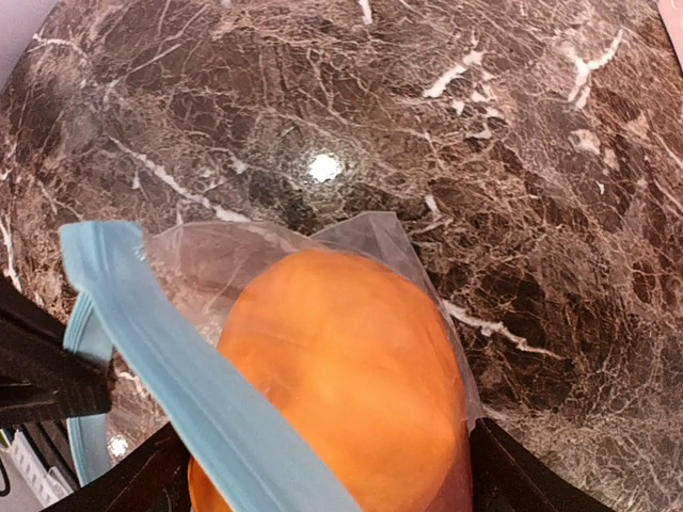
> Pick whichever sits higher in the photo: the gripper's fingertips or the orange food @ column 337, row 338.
the orange food @ column 337, row 338
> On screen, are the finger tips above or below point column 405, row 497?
above
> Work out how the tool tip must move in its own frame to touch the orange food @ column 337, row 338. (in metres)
right: 0.001, up: 0.033, forward: 0.007
